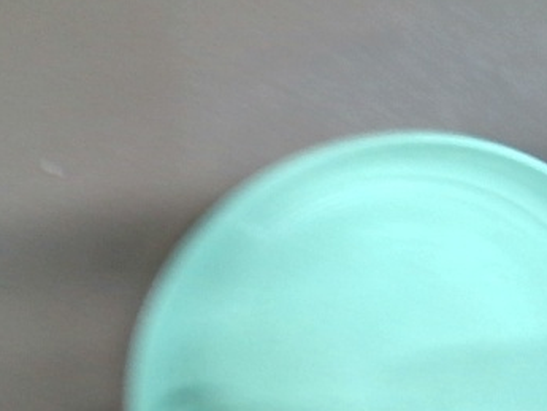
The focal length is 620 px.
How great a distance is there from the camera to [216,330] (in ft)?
0.759

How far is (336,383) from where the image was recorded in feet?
0.758

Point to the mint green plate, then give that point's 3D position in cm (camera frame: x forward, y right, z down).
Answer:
(474,308), at (22.6, 7.7, 3.9)

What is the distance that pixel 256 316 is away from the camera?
0.756ft

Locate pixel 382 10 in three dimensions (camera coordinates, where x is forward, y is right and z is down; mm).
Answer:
(225, 39, -69)

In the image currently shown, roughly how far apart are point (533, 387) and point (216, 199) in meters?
0.142

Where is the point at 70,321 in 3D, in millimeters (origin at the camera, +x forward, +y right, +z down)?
(236, -77, 45)

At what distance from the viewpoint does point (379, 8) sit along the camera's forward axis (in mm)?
225

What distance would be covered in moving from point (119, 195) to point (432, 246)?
0.117 meters

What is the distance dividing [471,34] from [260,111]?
0.081 meters

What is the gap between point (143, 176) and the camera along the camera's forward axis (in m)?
0.232

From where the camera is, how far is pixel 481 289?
22.6cm

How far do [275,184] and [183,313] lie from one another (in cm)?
5.9

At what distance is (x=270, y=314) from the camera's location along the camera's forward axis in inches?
9.07

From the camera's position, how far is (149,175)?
232mm
